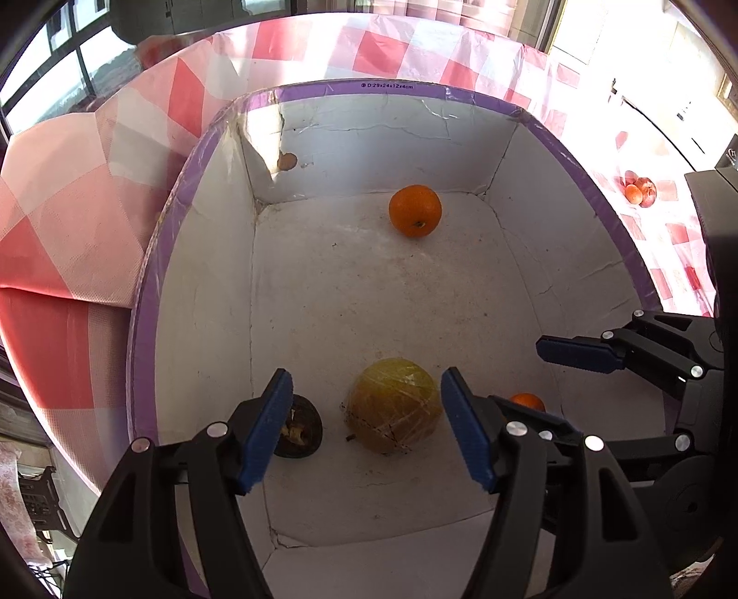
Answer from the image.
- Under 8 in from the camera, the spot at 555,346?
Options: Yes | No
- Yes
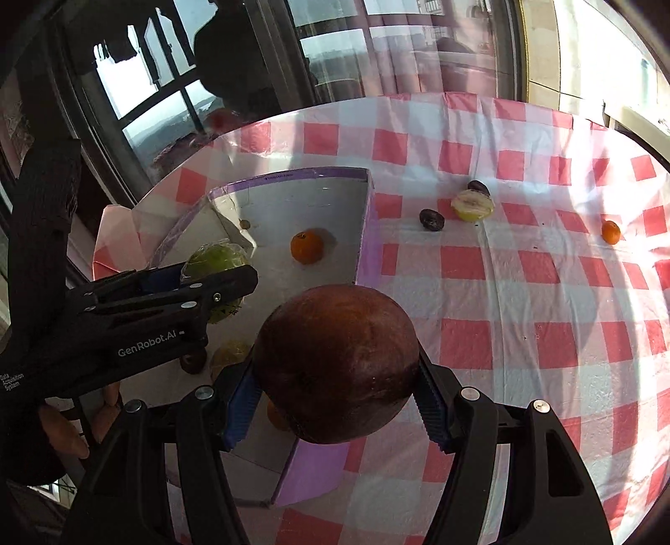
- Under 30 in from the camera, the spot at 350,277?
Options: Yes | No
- Yes
